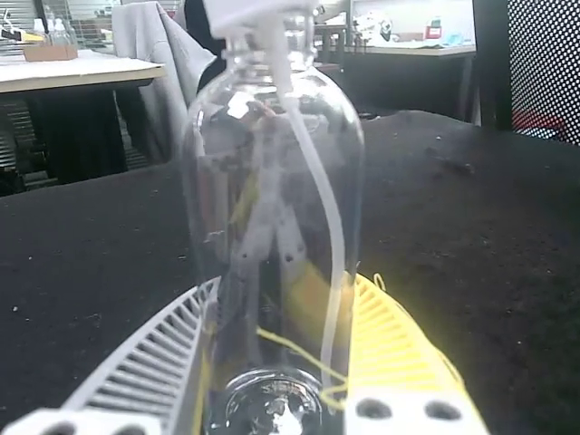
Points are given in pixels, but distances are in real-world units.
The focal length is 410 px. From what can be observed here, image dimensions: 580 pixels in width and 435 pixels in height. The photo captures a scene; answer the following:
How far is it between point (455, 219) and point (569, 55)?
0.214 meters

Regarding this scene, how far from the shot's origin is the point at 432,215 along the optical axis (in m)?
0.277

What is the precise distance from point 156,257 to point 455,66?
6.558 feet

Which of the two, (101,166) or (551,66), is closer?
(551,66)

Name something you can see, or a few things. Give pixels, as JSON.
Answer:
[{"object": "capped bottle", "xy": [273, 181]}]

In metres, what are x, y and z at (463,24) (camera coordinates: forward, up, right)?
(1.996, 0.907, 0.885)

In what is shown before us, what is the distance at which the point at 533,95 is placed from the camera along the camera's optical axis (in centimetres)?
40.5

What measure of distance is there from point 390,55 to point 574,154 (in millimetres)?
1793

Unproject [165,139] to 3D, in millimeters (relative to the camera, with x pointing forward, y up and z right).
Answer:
(1659, 294, -461)

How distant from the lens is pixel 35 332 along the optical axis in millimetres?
185

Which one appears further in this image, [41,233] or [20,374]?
[41,233]

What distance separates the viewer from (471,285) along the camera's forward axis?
206 mm

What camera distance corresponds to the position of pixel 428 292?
0.661 ft

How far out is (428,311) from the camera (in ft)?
0.618

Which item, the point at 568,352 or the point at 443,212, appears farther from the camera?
the point at 443,212

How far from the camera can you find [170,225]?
27.6cm

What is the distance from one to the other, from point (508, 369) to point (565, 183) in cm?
21.9

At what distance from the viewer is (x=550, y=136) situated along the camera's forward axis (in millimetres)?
403
